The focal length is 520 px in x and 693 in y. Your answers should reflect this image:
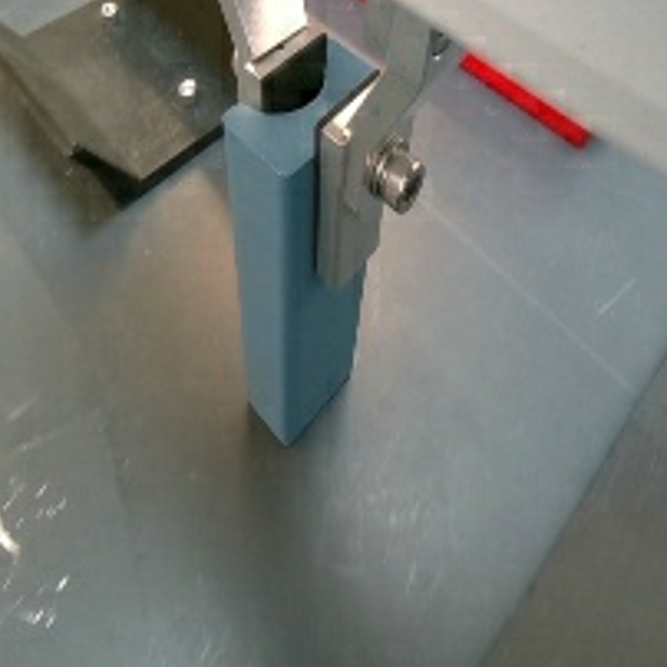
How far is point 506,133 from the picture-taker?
29.1cm

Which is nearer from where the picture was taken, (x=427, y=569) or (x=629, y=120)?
(x=629, y=120)

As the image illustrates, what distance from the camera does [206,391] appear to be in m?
0.201

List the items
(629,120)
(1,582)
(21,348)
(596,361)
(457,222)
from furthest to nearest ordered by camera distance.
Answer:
(457,222) > (596,361) > (21,348) > (1,582) > (629,120)

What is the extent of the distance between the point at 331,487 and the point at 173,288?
95 mm

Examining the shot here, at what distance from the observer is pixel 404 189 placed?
12.2 centimetres

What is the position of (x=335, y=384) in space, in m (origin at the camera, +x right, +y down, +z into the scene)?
(0.000, 0.015, 0.204)

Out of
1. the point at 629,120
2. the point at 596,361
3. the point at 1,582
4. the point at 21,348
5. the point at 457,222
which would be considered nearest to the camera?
the point at 629,120

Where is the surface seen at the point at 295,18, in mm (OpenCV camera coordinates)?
(-10, -62, 134)

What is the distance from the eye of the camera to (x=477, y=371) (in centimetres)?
22.0

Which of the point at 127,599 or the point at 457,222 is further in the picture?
the point at 457,222

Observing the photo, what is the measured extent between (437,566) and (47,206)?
0.209 m

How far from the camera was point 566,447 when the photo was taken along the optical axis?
209mm

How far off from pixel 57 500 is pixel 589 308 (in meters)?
0.229

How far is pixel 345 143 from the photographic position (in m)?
0.123

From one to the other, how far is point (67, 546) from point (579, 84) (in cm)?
17.8

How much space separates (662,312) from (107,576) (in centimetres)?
24.8

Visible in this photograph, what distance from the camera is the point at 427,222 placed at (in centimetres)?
25.5

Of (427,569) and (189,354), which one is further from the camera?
(189,354)

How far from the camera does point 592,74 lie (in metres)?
0.065

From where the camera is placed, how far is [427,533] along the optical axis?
0.613 ft

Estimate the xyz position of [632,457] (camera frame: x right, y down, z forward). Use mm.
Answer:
(107, 33, 193)

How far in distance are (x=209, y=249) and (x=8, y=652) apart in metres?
0.139
